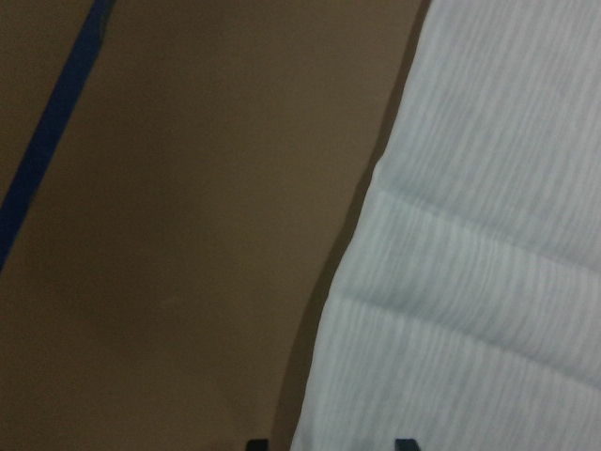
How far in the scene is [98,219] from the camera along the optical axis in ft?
0.543

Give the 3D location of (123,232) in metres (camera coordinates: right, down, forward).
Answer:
(-0.067, 0.002, 0.166)

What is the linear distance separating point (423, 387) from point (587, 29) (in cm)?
16.6

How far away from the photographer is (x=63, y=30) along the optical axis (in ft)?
0.555

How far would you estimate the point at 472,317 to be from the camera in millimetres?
176

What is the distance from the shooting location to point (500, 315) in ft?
0.578

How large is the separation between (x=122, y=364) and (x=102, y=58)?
0.384ft

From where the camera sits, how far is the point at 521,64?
0.597 ft

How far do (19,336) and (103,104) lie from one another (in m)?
0.092

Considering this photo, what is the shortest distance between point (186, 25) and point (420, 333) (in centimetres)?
15.3

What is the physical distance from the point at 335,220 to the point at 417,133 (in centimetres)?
4.8

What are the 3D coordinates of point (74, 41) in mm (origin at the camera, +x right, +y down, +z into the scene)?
(-88, -72, 169)

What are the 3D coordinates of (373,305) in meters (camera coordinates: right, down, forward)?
(0.029, 0.031, 0.173)

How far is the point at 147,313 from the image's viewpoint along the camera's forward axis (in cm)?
16.5

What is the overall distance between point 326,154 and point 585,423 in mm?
149

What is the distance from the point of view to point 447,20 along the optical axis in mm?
180

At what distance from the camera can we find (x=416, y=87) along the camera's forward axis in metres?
0.177

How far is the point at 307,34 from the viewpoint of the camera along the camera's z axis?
0.578 ft
